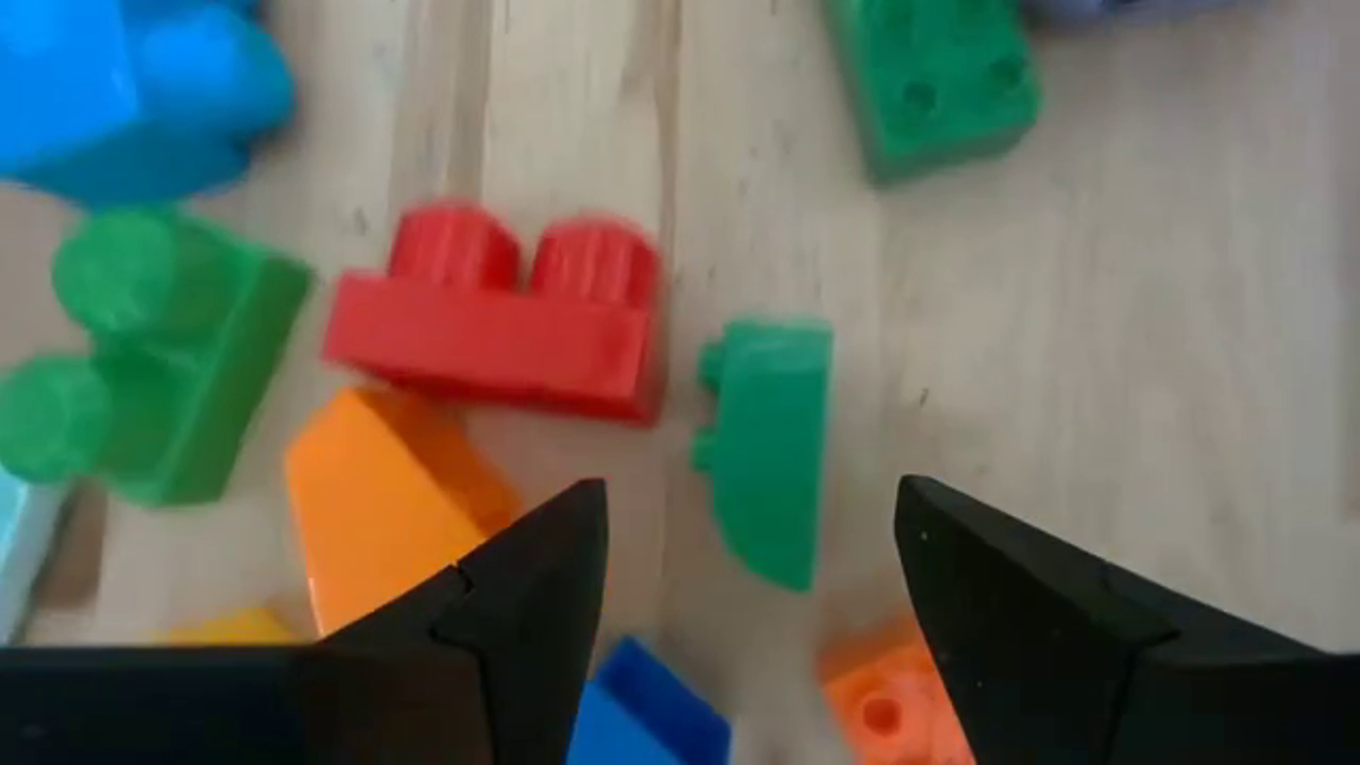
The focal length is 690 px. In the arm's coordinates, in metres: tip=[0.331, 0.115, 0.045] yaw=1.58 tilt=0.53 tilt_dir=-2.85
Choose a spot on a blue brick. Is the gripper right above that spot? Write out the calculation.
Blue brick: pixel (143, 81)
Where the gripper would land: (758, 501)
Error right in the image ≈ -0.128 m
Error up in the image ≈ 0.087 m
Image right, in the arm's axes = (cos(yaw), sin(yaw)) = (cos(1.58), sin(1.58)) = (-0.009, 1.000)
Image up, in the arm's axes = (-sin(yaw), cos(yaw)) = (-1.000, -0.009)
Move = error right × image right + error up × image up = -0.128 × (-0.009, 1.000) + 0.087 × (-1.000, -0.009) = (-0.086, -0.129) m
Target = tip + move = (0.331, 0.115) + (-0.086, -0.129) = (0.245, -0.014) m
Length of the move = √((-0.086)² + (-0.129)²) = 0.155 m
Lined up (within 0.02 m)? 0.155 ≥ 0.02, so no
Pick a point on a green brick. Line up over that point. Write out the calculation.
Green brick: pixel (124, 415)
Where the gripper would land: (758, 501)
Error right in the image ≈ -0.127 m
Error up in the image ≈ 0.016 m
Image right, in the arm's axes = (cos(yaw), sin(yaw)) = (cos(1.58), sin(1.58)) = (-0.009, 1.000)
Image up, in the arm's axes = (-sin(yaw), cos(yaw)) = (-1.000, -0.009)
Move = error right × image right + error up × image up = -0.127 × (-0.009, 1.000) + 0.016 × (-1.000, -0.009) = (-0.015, -0.127) m
Target = tip + move = (0.331, 0.115) + (-0.015, -0.127) = (0.316, -0.012) m
Length of the move = √((-0.015)² + (-0.127)²) = 0.128 m
Lined up before the move (within 0.02 m)? 0.128 ≥ 0.02, so no
